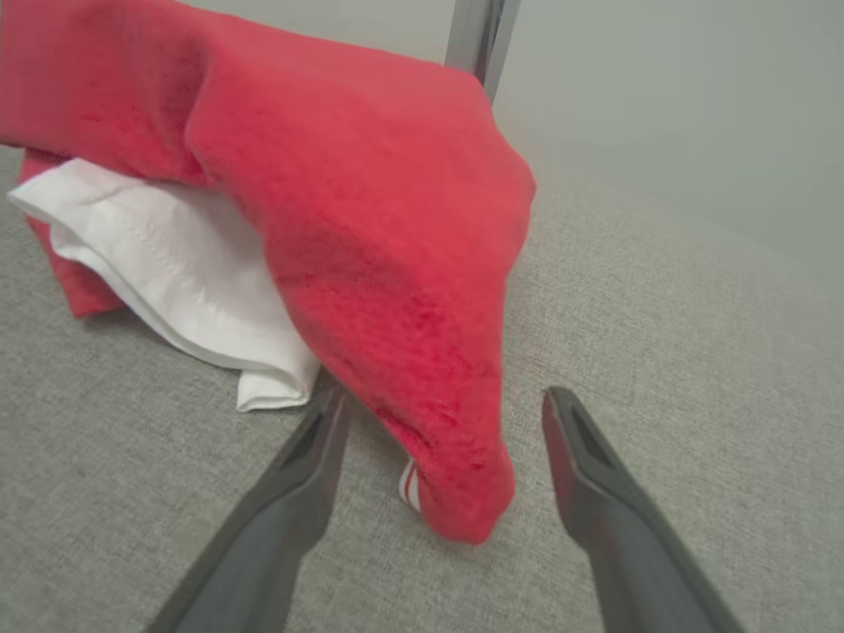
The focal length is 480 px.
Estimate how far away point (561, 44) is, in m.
0.508
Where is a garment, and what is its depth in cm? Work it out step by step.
Location: (164, 239)
Edge pixels: (67, 162), (316, 374)
Size in the image = sqrt((316 - 67)^2 + (374 - 162)^2) = 327 px
Actual size ≈ 8.7 cm
Distance = focal length * actual size / size in the image = 480 * 8.7 / 327 = 12.8 cm
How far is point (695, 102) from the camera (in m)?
0.488
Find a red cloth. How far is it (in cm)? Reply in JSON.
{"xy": [341, 135], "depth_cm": 10.7}
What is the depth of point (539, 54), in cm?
52.3
